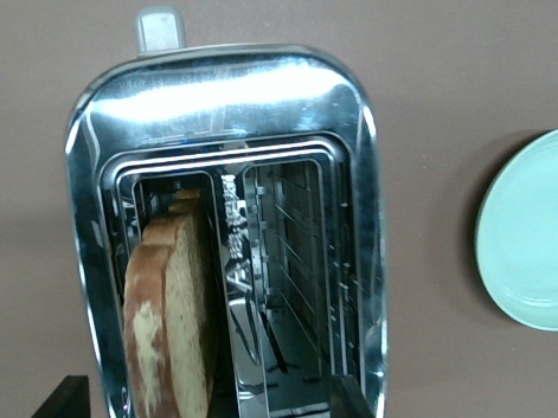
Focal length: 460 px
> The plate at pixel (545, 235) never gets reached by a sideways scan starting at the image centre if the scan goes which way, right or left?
left
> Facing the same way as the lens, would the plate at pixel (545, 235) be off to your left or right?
right
